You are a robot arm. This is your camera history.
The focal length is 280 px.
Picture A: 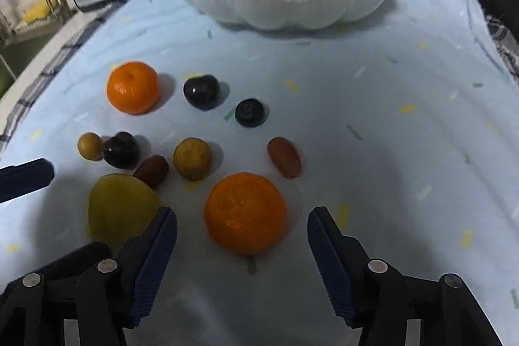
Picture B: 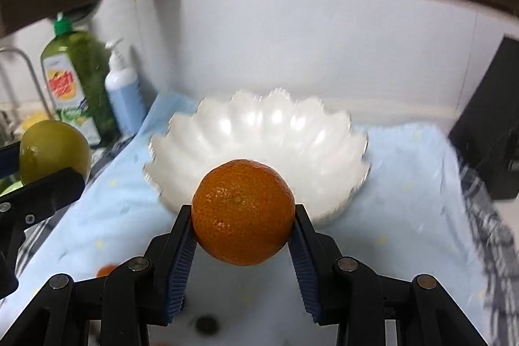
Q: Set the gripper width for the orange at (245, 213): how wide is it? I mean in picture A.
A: Approx. 0.044m
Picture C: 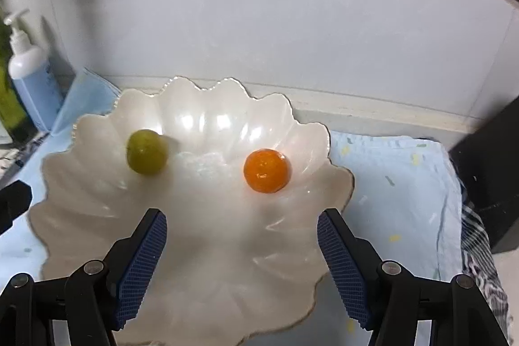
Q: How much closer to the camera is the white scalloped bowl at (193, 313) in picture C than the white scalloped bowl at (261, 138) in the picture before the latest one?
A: 0.266m
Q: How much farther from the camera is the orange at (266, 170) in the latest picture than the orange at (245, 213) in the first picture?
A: 0.133m
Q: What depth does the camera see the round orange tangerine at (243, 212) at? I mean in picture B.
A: Approx. 0.094m
